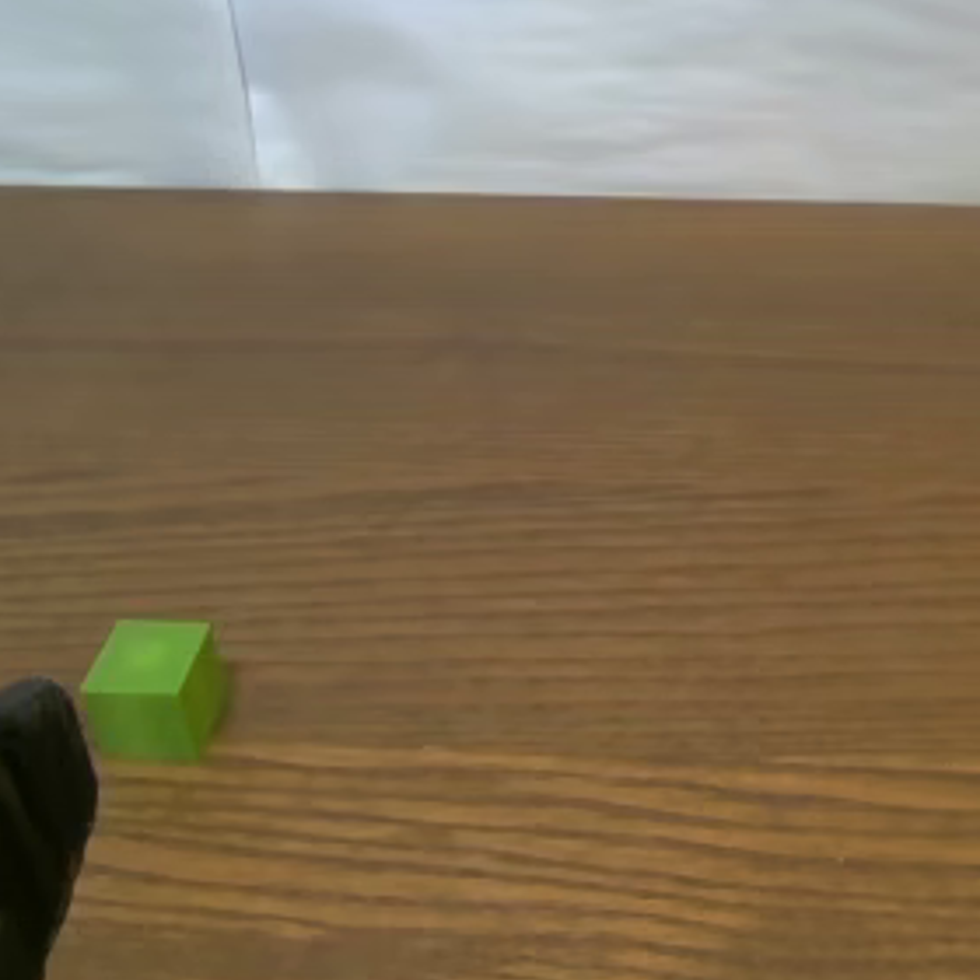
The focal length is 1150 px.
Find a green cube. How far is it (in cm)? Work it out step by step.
Pixel: (152, 691)
Opposite edges: (82, 689), (225, 689)
Size in pixels = 225 - 82 = 143 px
Actual size ≈ 3.7 cm
Depth = focal length × actual size / size in pixels = 1150 × 3.7 / 143 = 29.8 cm
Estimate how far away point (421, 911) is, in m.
0.28
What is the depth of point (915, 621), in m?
0.36
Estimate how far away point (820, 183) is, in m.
0.64
